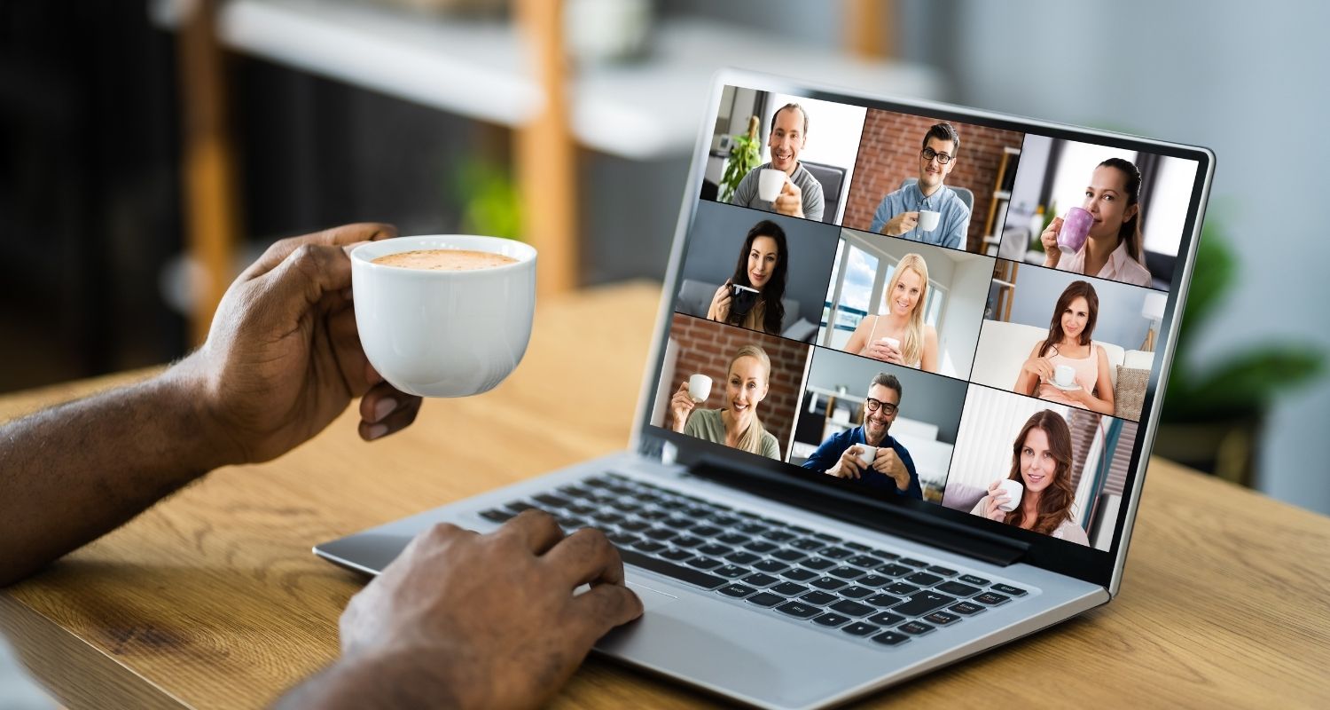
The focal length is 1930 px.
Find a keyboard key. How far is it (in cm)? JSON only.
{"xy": [670, 569], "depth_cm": 99.1}
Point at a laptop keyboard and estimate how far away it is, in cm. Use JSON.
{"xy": [771, 561], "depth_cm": 100.3}
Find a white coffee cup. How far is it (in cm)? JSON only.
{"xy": [444, 314], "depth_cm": 94.7}
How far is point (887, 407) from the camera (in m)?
1.024
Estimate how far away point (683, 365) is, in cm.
108.3
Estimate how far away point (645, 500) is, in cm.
107.4
